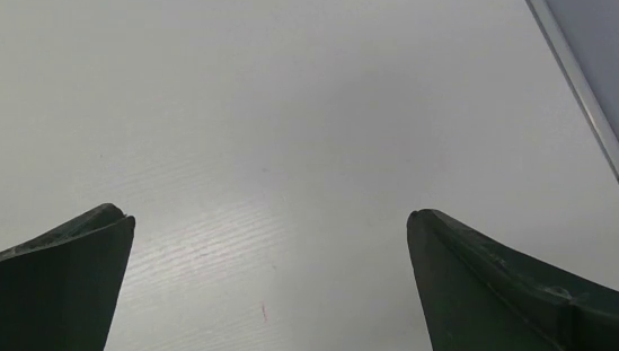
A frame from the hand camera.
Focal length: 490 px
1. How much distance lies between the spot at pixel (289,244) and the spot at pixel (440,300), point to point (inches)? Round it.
11 inches
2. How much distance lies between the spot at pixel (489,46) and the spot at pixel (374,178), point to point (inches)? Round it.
6 inches
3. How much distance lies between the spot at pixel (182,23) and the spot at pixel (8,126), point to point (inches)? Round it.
7 inches
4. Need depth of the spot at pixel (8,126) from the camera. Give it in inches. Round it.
17 inches
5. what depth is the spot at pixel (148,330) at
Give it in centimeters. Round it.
39 centimeters
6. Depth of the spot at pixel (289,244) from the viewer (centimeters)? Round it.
40 centimeters
